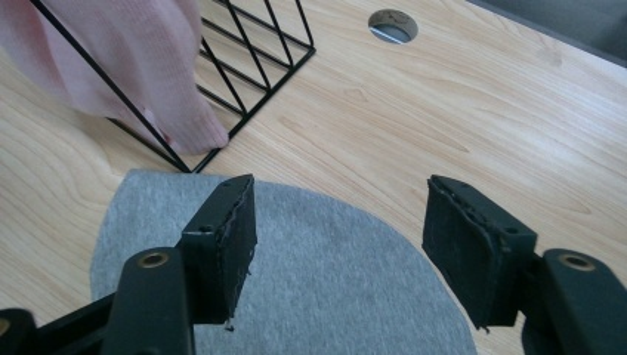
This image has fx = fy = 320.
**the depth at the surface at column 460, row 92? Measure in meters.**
Approximately 0.284 m.

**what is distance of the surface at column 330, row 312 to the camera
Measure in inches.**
Approximately 7.7 in.

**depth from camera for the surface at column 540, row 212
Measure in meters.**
Approximately 0.238 m.

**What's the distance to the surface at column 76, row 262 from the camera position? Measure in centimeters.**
Approximately 20.0 cm.

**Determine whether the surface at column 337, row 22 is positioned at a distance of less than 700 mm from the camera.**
Yes.

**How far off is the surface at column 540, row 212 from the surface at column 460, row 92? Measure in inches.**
Approximately 4.6 in.

